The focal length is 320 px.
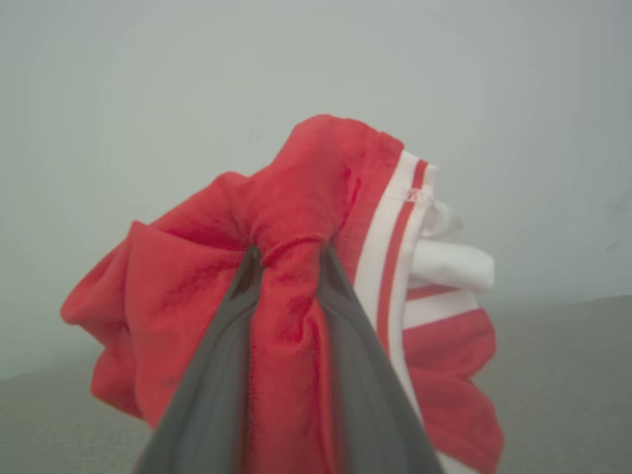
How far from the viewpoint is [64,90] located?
0.385 meters

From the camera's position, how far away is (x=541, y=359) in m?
0.390

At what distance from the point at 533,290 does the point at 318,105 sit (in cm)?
56.6

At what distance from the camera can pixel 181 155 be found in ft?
1.453

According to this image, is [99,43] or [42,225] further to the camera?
[42,225]

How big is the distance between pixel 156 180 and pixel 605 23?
29.19 inches

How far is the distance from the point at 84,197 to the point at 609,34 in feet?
2.808

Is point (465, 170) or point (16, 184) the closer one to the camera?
point (16, 184)

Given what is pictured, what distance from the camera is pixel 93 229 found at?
0.457 metres

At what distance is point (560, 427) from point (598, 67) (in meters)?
0.561

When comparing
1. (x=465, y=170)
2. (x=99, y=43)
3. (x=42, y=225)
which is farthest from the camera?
(x=465, y=170)

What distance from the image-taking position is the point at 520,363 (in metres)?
0.383

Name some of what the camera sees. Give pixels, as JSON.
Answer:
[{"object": "garment", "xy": [290, 198]}]

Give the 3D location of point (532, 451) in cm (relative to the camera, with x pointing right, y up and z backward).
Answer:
(18.9, -18.7, -28.1)

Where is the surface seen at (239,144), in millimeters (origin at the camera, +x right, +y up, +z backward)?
(-111, 134, -452)

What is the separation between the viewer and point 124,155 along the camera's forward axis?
428 mm

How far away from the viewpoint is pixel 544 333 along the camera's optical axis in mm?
445

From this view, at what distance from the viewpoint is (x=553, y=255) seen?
0.636m
